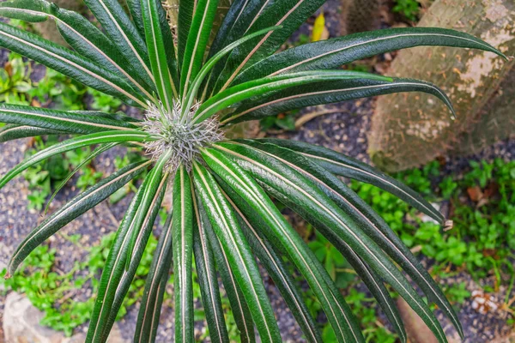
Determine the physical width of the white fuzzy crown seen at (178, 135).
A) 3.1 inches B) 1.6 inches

A) 3.1 inches

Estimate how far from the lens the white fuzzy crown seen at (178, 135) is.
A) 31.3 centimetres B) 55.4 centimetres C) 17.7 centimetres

B) 55.4 centimetres

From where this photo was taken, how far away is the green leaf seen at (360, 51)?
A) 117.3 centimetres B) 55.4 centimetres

B) 55.4 centimetres

